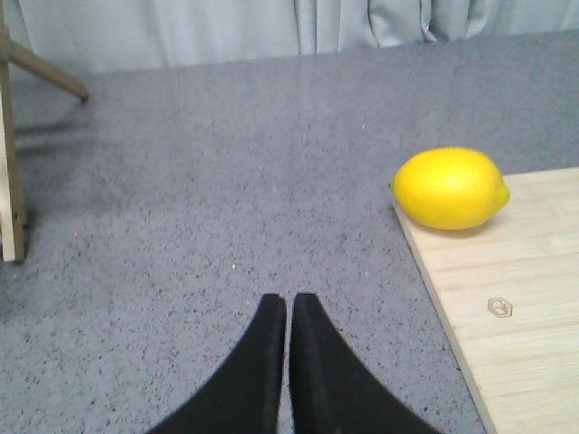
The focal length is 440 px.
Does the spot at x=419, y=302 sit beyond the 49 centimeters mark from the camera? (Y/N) N.
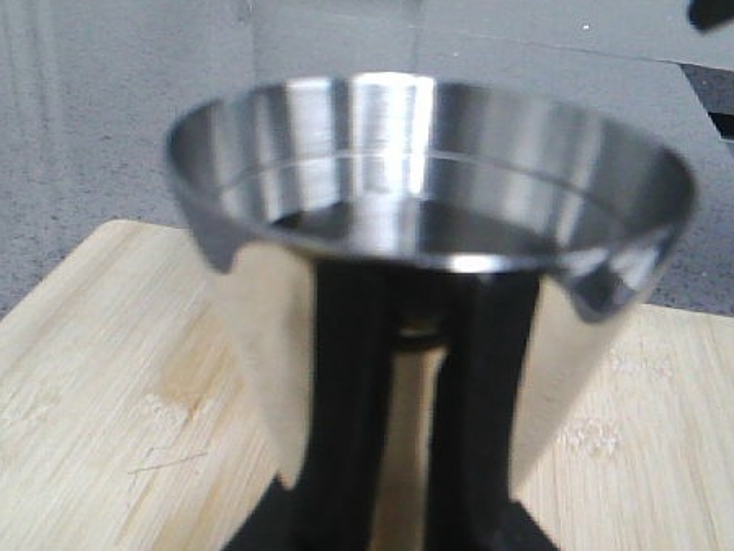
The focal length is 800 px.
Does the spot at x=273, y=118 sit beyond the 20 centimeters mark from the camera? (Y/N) N.
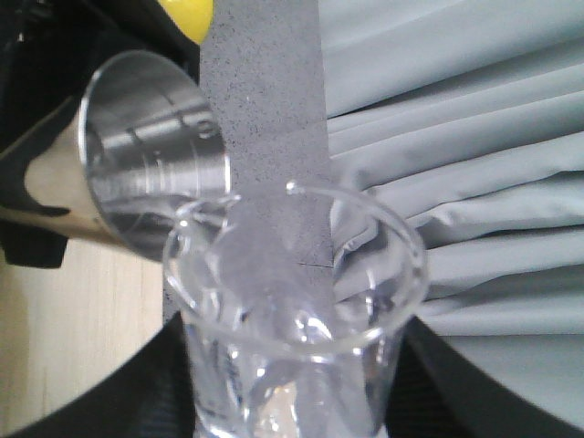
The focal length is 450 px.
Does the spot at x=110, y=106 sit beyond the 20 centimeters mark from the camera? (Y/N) N.
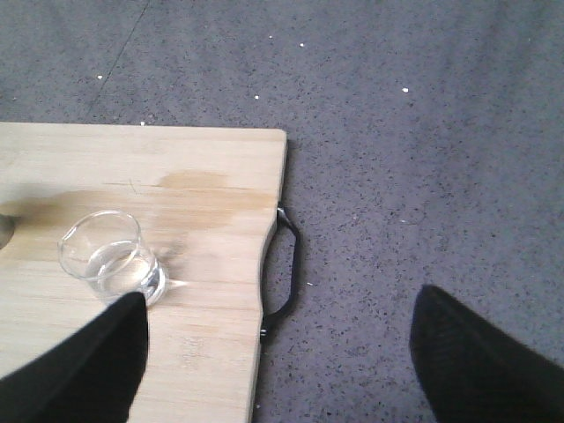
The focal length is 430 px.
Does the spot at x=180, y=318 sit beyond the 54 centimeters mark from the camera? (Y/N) N.
